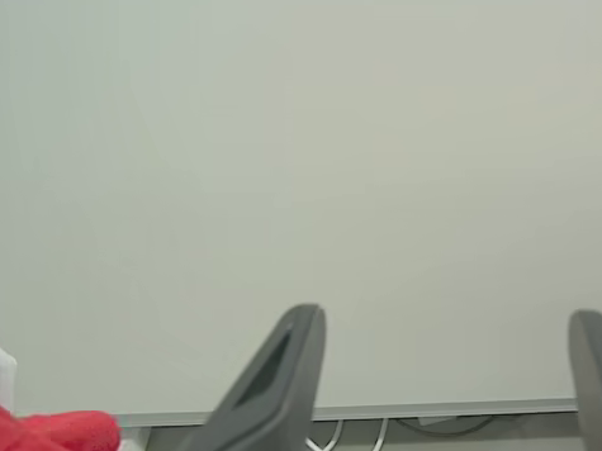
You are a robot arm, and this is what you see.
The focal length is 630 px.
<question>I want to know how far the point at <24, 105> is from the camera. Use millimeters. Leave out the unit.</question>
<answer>708</answer>
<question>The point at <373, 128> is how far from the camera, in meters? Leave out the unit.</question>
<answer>0.629</answer>
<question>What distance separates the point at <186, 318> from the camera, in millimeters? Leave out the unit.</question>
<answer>766</answer>
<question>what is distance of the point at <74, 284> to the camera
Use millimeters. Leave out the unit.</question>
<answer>781</answer>
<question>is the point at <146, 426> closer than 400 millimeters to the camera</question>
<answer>No.</answer>
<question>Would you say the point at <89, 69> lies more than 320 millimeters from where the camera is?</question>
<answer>Yes.</answer>
